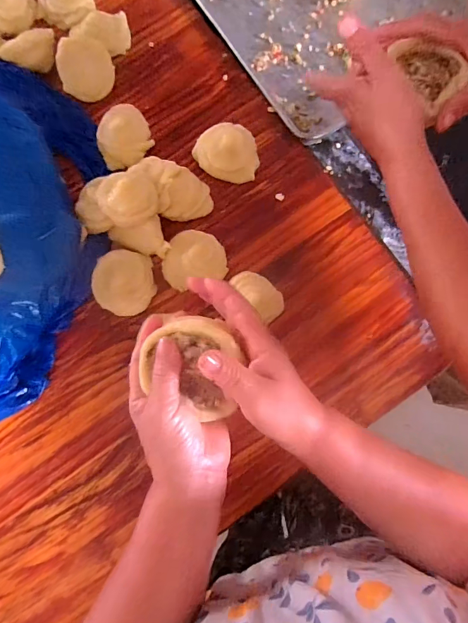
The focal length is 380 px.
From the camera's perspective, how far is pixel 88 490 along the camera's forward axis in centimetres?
50.4

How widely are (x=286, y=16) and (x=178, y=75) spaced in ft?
0.70

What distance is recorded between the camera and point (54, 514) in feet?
1.65

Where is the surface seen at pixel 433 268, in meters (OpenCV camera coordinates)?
(0.163, -0.035, 0.309)

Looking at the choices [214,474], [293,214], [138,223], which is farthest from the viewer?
[293,214]

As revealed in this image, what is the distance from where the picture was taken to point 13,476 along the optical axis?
1.666ft

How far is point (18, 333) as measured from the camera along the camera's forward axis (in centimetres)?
47.9

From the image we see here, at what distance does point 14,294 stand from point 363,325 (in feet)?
1.47

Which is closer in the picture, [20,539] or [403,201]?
[403,201]

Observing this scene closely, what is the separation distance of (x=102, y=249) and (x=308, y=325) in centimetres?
30.4

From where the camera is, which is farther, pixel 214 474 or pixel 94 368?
pixel 94 368

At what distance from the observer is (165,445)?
29.2 cm

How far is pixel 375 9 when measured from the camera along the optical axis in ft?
2.00

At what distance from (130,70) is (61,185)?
0.21 meters

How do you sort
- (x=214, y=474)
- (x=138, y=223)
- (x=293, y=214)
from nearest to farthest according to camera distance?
1. (x=214, y=474)
2. (x=138, y=223)
3. (x=293, y=214)

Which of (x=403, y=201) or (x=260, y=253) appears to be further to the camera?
(x=260, y=253)

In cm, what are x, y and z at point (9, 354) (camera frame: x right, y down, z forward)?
(-28.9, 5.5, 48.5)

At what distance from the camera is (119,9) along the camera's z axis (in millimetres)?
584

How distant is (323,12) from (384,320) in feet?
1.69

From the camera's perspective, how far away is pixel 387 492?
300 millimetres

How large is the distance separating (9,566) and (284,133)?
704 mm

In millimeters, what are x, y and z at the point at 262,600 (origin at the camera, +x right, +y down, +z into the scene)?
(21, 220, 287)

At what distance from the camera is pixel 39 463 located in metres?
0.51
